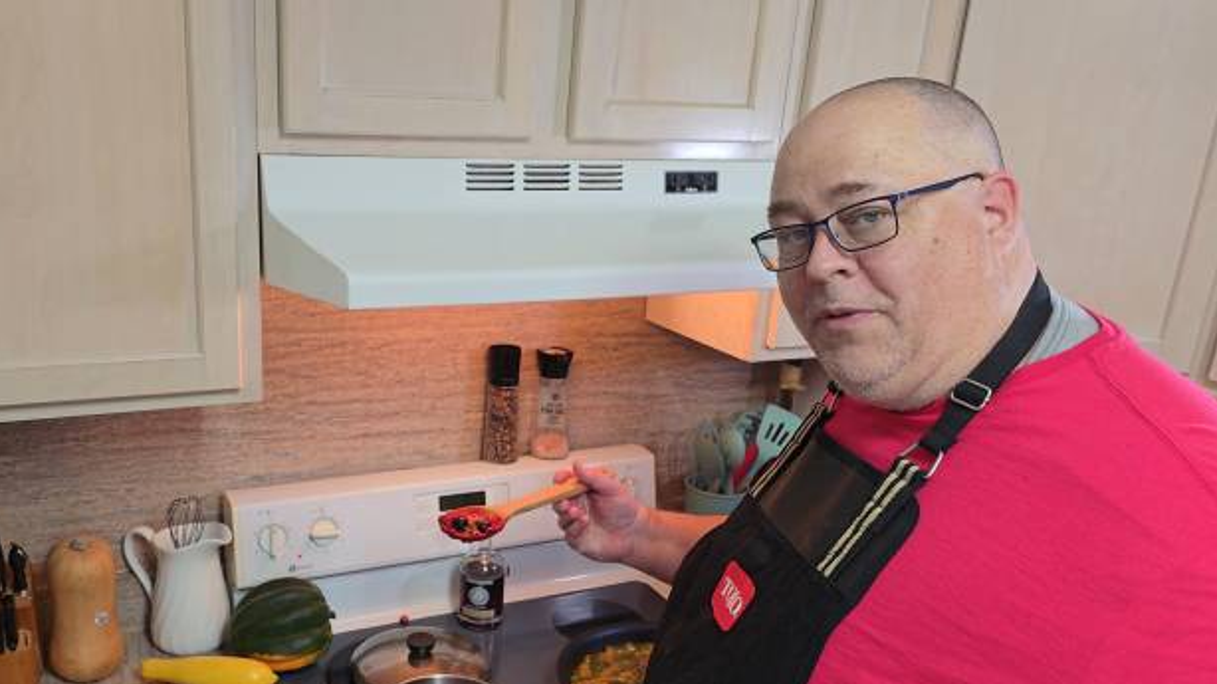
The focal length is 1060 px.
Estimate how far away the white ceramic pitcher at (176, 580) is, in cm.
164.0
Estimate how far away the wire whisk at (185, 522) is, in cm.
167.0
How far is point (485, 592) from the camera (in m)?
1.812
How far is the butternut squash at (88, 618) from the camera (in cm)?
156.1
